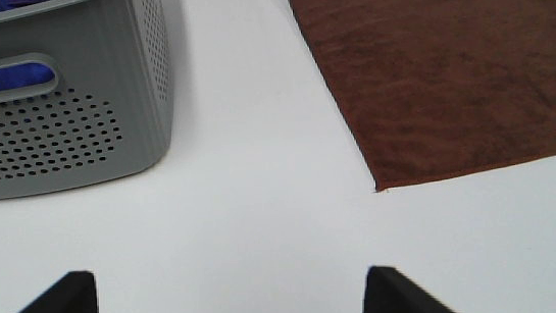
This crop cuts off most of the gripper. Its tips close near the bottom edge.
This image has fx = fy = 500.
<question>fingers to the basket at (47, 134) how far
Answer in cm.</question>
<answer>33.3</answer>
